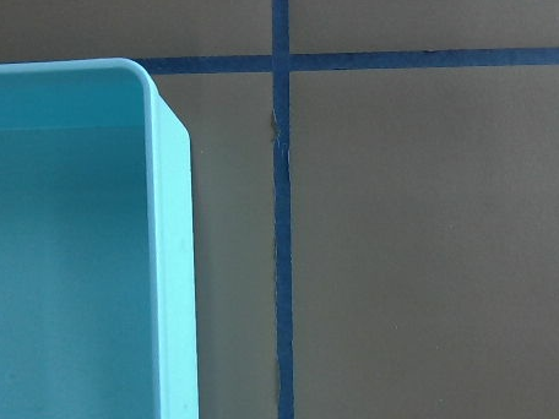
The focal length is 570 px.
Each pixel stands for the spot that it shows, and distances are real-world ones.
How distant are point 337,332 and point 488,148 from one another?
5.66 inches

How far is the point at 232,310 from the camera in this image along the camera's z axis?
34.8cm

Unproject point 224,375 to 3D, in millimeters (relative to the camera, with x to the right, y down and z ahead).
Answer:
(-34, 102, 347)

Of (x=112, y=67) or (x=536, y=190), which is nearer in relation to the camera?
(x=112, y=67)

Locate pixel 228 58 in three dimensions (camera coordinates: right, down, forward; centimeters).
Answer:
(-3.1, -9.2, 35.0)

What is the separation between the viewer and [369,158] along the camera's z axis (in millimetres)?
342

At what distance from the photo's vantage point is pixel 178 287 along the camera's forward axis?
29.4cm

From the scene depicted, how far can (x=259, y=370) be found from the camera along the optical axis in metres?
0.346

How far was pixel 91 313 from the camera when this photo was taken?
0.353 meters

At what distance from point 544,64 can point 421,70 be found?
7.4 cm

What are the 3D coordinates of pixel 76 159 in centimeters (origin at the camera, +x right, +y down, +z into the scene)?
(-12.4, -3.0, 35.5)

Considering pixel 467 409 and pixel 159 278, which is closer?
pixel 159 278

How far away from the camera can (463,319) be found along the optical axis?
1.102ft

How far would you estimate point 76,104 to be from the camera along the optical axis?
1.000ft

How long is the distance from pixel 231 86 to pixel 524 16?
180mm

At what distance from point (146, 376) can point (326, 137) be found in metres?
0.183

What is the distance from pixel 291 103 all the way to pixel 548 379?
22.9cm

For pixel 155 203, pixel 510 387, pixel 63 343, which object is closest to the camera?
pixel 155 203

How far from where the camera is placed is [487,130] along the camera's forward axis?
13.24 inches

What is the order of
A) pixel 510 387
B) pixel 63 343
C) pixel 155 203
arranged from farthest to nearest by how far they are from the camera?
pixel 63 343
pixel 510 387
pixel 155 203

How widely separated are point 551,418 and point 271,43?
0.284 m

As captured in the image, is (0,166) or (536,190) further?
(0,166)

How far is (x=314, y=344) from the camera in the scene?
34.3cm
